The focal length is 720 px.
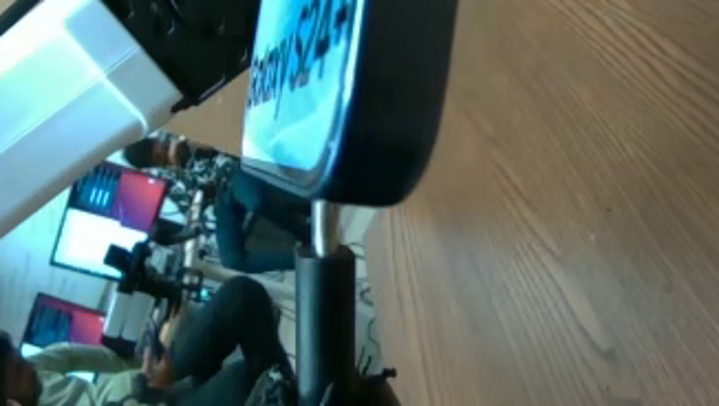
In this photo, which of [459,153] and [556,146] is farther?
[459,153]

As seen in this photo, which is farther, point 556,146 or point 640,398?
point 556,146

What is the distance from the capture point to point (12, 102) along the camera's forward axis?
0.24 metres

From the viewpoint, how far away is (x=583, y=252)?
1.624 ft

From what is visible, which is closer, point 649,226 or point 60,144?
point 60,144

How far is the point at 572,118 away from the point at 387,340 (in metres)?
0.32

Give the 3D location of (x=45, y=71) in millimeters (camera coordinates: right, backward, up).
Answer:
(-104, -232, 44)

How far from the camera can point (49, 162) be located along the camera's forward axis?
248 mm

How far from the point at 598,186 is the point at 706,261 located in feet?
0.39

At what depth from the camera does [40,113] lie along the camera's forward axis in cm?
23.9

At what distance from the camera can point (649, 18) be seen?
0.50 meters

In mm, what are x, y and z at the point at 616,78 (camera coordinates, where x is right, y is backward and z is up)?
(186, -516, 91)

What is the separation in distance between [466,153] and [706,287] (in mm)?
352

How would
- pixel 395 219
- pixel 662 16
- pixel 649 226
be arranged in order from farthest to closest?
pixel 395 219, pixel 662 16, pixel 649 226

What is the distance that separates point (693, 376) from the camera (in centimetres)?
37.9

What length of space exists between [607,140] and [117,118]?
37.0cm

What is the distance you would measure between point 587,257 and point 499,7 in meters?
0.35

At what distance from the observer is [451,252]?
0.68 m

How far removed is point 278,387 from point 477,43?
725 mm

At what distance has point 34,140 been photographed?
243mm

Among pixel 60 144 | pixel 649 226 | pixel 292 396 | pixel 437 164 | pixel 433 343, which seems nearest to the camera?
pixel 292 396

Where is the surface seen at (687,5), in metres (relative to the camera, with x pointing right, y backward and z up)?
(0.216, -0.465, 0.130)

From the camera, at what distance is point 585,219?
503mm
